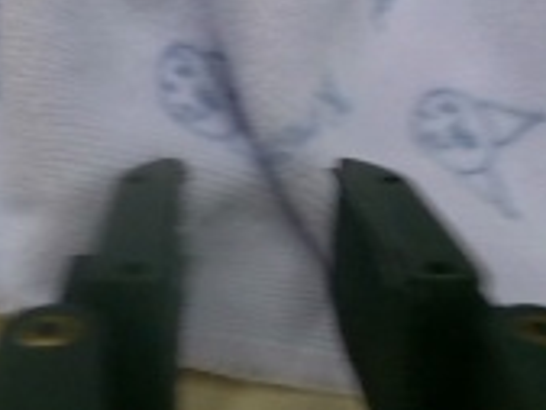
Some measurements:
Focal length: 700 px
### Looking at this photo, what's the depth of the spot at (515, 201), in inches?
The spot at (515, 201) sits about 5.1 in away.

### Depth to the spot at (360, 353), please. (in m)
About 0.085 m from the camera.

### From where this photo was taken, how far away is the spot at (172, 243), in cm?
The camera is 7.8 cm from the spot at (172, 243).

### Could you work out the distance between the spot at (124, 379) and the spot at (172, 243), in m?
roughly 0.016 m

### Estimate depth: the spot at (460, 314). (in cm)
It's 7.4 cm away.

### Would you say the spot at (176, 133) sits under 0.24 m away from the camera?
Yes.

